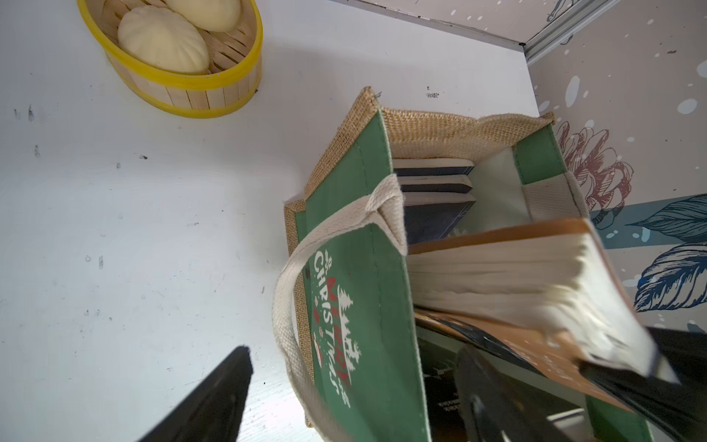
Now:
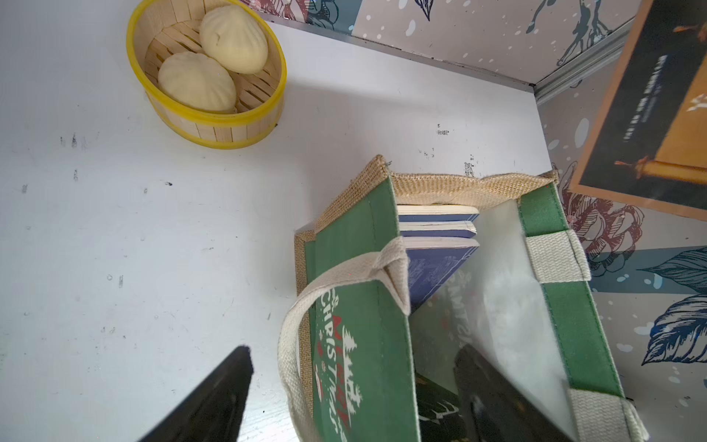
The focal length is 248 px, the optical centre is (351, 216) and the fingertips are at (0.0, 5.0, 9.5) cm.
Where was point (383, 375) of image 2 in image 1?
[381, 325]
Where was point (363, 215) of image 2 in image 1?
[353, 163]
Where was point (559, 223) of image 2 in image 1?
[557, 166]
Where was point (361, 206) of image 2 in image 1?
[351, 154]
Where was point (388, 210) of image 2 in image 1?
[379, 148]
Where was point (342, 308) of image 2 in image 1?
[336, 268]
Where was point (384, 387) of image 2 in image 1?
[382, 337]
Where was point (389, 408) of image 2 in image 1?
[388, 357]
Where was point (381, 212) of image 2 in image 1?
[372, 153]
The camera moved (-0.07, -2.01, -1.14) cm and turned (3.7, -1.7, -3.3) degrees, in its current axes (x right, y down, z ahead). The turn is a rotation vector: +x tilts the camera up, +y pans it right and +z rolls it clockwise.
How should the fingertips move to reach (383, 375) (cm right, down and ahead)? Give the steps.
Same point in image 1: (381, 325)
Lens distortion: small, but non-square pixels can throw off triangulation
Depth by eye ≈ 13.6 cm
Right of the camera ≈ 1.7 cm
Down from the camera ≈ 8.2 cm
Offset = (right, down, depth) − fingertips = (1.7, 8.2, 13.6) − (0.0, 5.0, 9.5) = (1.7, 3.2, 4.1) cm
If I closed now, would that point be between the fingertips? no
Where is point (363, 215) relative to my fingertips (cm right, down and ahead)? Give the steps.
Same point in image 1: (353, 163)
Lens distortion: small, but non-square pixels can throw off triangulation
Depth by eye ≈ 17.2 cm
Right of the camera = (x − centre x) × depth ÷ focal length = (363 − 351) × 17.2 ÷ 248 = 0.8 cm
Down from the camera = (y − centre y) × depth ÷ focal length = (215 − 216) × 17.2 ÷ 248 = -0.1 cm
Offset = (right, down, depth) − fingertips = (0.8, -0.1, 17.2) − (0.0, 5.0, 9.5) = (0.8, -5.1, 7.7) cm
If I closed now, would that point be between the fingertips? no
